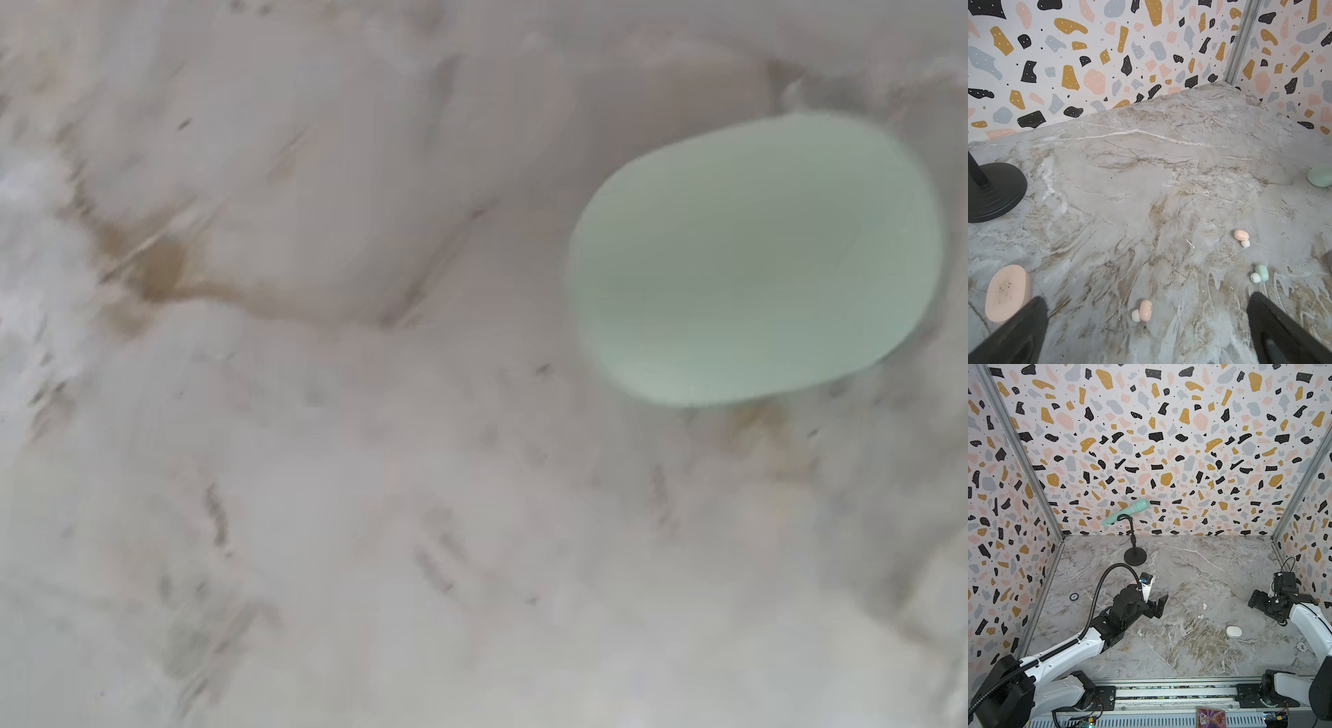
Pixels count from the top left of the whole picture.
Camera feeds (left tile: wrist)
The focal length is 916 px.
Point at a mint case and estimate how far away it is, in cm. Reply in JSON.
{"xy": [757, 262], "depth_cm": 14.6}
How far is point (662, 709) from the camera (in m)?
0.176
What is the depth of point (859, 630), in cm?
16.8
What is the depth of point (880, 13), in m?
0.163
